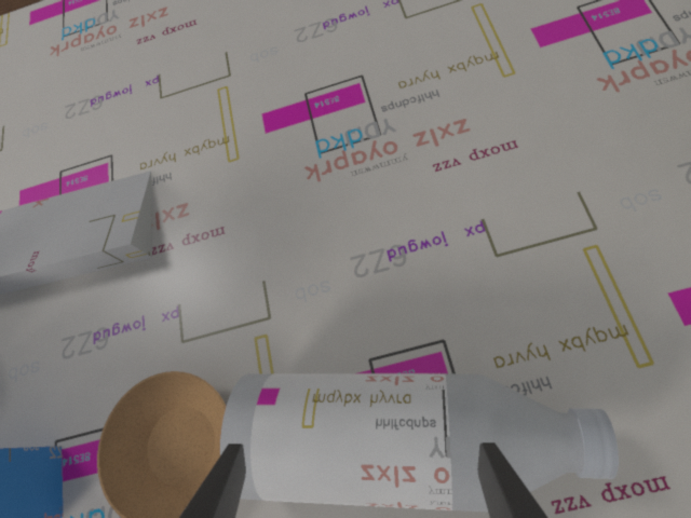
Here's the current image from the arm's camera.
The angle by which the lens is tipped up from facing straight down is 23°.
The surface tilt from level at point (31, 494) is 90°.
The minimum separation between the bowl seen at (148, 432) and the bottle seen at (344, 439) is 1 centimetre.
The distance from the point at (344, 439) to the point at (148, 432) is 14 centimetres.
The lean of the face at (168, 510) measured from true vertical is 44°.
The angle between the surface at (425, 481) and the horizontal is 34°.
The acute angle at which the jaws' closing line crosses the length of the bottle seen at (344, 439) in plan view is 1°.
